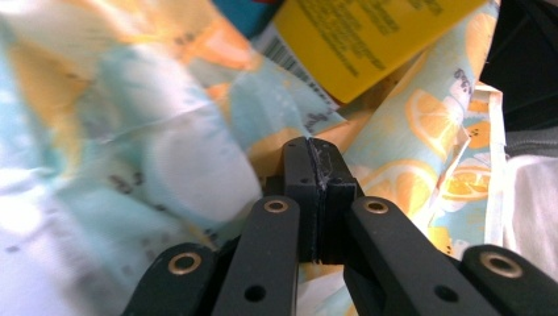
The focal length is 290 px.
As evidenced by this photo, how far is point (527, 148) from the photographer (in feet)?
1.071

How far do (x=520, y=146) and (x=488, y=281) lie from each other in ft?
1.219

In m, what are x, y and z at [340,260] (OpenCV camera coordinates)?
(0.018, 0.030, 0.084)

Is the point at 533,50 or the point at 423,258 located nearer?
the point at 423,258

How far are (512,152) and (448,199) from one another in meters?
0.255

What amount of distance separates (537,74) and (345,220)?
0.427 m

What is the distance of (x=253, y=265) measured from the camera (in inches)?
2.13

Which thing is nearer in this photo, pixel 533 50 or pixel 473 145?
pixel 473 145

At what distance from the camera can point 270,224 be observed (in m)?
0.066

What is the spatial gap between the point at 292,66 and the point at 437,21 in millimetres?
47

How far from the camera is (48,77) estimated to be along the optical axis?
2.73 inches

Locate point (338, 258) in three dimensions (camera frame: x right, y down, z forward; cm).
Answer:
(1.8, 3.0, 8.4)

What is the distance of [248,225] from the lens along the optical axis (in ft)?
0.214

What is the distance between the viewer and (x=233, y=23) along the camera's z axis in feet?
0.344

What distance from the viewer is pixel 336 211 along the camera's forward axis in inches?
3.14

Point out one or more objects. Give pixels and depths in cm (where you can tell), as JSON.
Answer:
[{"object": "yellow box", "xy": [375, 40], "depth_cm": 8.3}, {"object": "cloth", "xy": [163, 131]}]

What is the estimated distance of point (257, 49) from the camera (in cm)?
11.0
